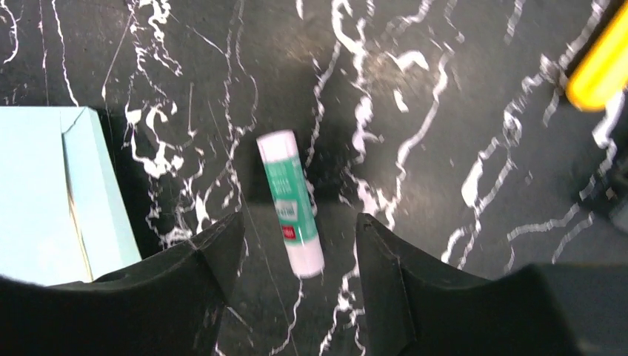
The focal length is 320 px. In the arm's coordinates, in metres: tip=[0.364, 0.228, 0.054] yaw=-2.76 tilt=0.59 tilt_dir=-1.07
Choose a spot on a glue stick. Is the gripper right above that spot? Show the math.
Glue stick: at (278, 142)
Spot straight below the gripper: (302, 202)
Gap right in the image: about -0.012 m
Gap up in the image: about 0.032 m
Image right, in the arm's axes = (cos(yaw), sin(yaw)) = (cos(-2.76), sin(-2.76)) = (-0.928, -0.372)
Image up, in the arm's axes = (-sin(yaw), cos(yaw)) = (0.372, -0.928)
Move = gap right * image right + gap up * image up = -0.012 * (-0.928, -0.372) + 0.032 * (0.372, -0.928) = (0.023, -0.025) m
Goal = tip + move = (0.364, 0.228) + (0.023, -0.025) = (0.387, 0.203) m
Length of the move = sqrt(0.023^2 + (-0.025)^2) = 0.034 m
Lined up (within 0.02 m)? 0.034 >= 0.02, so no
